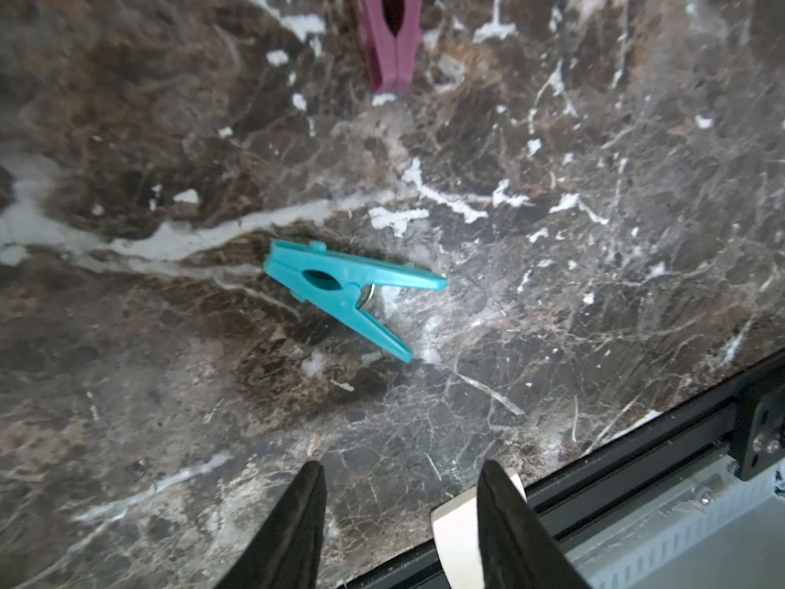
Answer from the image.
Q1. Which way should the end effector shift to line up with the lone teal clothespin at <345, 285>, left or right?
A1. left

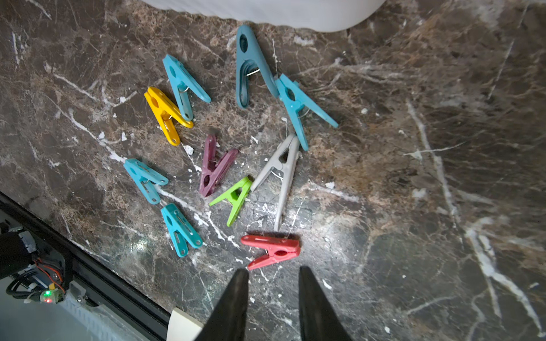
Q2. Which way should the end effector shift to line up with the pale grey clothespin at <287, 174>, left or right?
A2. right

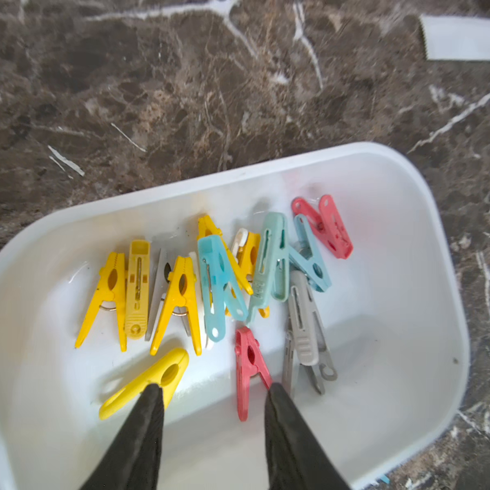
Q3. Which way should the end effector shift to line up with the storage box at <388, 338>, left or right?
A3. right

